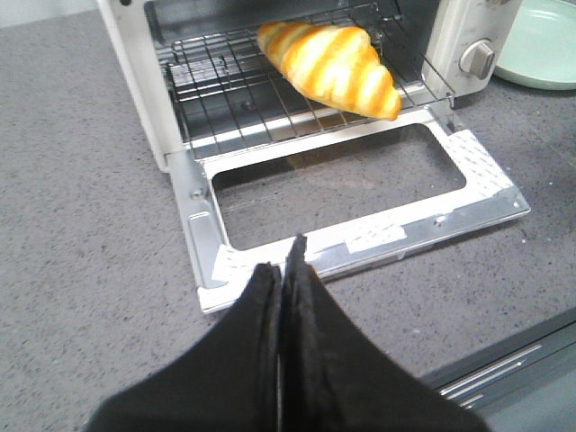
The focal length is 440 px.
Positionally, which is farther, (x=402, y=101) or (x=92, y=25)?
(x=92, y=25)

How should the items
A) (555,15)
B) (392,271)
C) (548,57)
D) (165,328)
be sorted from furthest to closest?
(555,15) > (548,57) > (392,271) > (165,328)

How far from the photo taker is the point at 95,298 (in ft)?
1.212

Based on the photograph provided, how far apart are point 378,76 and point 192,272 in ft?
0.756

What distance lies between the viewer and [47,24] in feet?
2.097

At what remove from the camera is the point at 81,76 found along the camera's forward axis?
0.562m

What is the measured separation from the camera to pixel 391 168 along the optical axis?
454mm

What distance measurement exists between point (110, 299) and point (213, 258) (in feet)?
0.323

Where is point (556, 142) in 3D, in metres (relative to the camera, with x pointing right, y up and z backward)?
(0.284, 0.057, -0.472)

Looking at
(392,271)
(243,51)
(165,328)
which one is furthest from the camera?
(243,51)

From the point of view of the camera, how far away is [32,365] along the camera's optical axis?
33.5 centimetres

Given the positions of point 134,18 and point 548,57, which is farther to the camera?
point 548,57

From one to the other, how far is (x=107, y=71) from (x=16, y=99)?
4.32 inches

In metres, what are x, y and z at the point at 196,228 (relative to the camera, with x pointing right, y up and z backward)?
(-0.076, -0.027, -0.366)

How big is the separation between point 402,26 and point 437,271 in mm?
265

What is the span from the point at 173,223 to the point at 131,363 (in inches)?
5.06

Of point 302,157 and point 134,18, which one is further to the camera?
point 302,157

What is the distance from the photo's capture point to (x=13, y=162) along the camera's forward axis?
0.469 metres

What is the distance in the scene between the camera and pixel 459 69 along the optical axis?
0.445m

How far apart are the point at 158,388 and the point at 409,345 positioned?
31.3 centimetres

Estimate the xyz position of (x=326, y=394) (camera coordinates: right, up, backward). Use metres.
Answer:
(0.005, -0.029, -0.064)

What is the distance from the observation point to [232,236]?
40.5 centimetres

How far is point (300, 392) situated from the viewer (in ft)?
0.258
